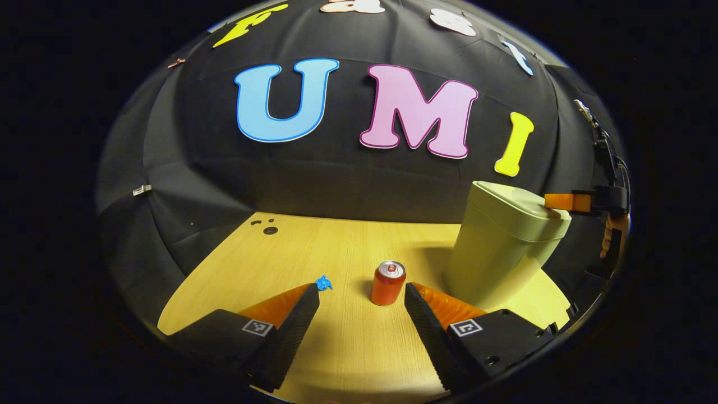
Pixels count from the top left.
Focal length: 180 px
depth at the small blue crumpled paper at (324, 283) (centimetres):
38.8
the red pop can at (388, 283) or the pale green bin at (499, 252) nearer camera:
pale green bin
the surface at (240, 319) z-depth (centimetres):
6.6
sensor-to-surface at (401, 160) distance (centimetres):
53.5
measured depth of the surface at (259, 126) (centimetres):
44.6
nearer the camera, the surface at (494, 188) or the surface at (451, 315):
surface at (451, 315)
the surface at (325, 116) camera range (centimetres):
46.2
